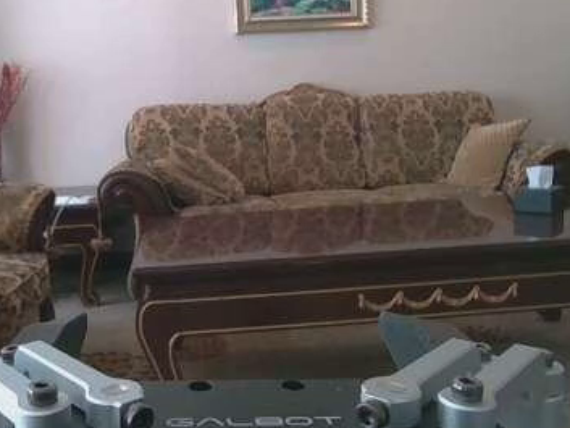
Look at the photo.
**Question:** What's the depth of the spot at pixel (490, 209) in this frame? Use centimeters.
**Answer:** 235.4

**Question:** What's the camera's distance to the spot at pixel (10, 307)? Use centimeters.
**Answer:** 171.1

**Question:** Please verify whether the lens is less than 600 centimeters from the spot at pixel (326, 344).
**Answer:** Yes

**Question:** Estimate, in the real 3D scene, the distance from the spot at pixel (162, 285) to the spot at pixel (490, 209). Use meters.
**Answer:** 1.261

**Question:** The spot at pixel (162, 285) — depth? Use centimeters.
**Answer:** 167.4

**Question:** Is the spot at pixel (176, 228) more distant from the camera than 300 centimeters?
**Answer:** No

